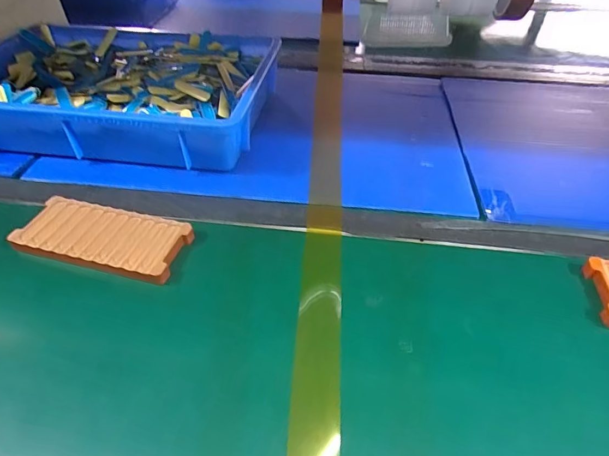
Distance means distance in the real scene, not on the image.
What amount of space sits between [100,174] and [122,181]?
3.5cm

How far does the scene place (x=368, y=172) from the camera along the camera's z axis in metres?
0.520

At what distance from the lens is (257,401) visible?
1.031ft

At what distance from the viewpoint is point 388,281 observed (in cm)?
40.0

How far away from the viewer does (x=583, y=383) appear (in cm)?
32.9

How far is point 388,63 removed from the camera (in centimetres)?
80.5

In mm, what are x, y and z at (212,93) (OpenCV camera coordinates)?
(-131, -191, 584)

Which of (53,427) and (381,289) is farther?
(381,289)

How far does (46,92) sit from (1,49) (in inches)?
3.88

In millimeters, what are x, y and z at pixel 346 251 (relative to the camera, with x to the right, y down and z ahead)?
(43, 24, 419)

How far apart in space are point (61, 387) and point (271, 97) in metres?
0.501

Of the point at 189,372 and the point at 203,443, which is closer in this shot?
the point at 203,443

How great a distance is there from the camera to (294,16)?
1.275 metres

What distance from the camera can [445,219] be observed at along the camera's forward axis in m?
0.471

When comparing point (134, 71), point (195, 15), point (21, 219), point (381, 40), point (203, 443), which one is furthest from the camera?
point (381, 40)

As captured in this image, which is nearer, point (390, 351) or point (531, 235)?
point (390, 351)

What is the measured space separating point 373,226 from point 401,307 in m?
0.104

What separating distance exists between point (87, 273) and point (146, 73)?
35.1 cm

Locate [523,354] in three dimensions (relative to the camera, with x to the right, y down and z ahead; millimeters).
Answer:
(182, 105, 345)

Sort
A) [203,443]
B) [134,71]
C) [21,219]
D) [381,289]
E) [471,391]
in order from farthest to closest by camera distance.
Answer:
[134,71] > [21,219] > [381,289] > [471,391] > [203,443]

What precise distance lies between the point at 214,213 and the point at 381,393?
26.7 centimetres

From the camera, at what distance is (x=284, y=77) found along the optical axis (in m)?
0.734

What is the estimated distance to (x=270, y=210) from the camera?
18.59 inches
